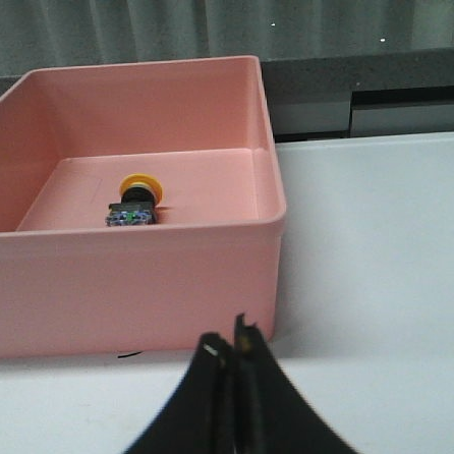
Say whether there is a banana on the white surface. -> No, there isn't.
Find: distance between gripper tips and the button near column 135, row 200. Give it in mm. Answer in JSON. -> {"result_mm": 332}
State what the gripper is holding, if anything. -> The gripper doesn't appear to be holding anything.
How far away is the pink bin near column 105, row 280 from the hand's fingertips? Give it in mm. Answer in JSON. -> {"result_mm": 182}
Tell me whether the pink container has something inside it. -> Yes, there is a small object with a round yellow top inside it.
